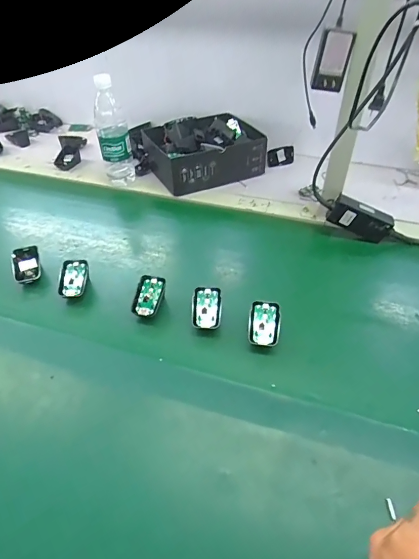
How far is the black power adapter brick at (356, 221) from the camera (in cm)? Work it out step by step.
Opposite edges: (332, 206), (389, 233)
True size ~ 12.0 cm
Size in pixels = sqrt((389 - 332)**2 + (233 - 206)**2) = 63 px
Focal length ~ 380 px
Distance from the camera = focal length * true size / size in pixels = 380 * 12.0 / 63 = 72.4 cm
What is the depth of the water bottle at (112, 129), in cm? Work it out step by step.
Opposite edges: (98, 74), (125, 186)
True size ~ 25.1 cm
Size in pixels = sqrt((125 - 98)**2 + (186 - 74)**2) = 115 px
Distance from the camera = focal length * true size / size in pixels = 380 * 25.1 / 115 = 82.9 cm
